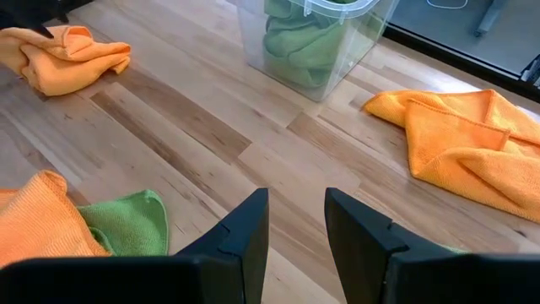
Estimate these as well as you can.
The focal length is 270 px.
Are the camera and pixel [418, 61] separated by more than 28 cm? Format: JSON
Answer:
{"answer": true}
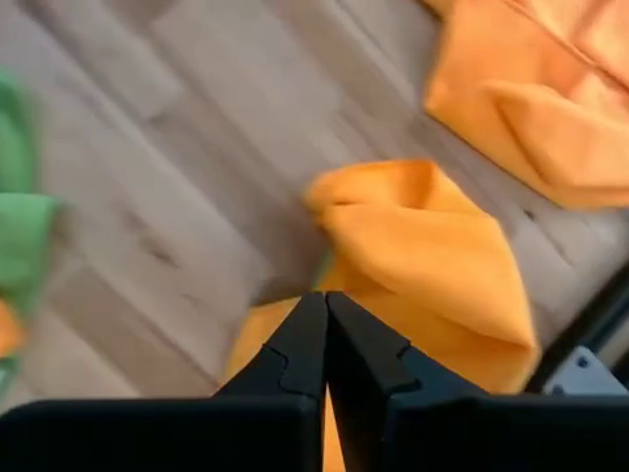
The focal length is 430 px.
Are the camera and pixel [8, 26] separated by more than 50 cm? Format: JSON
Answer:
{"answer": false}
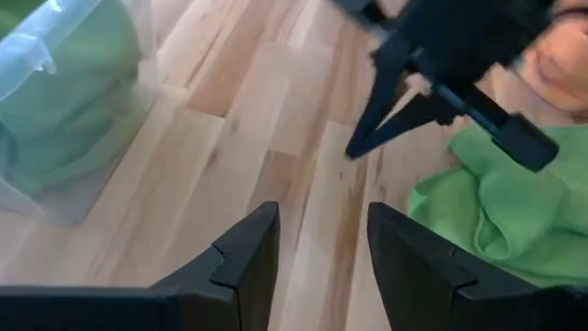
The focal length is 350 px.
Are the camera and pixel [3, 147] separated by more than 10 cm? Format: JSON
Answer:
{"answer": true}
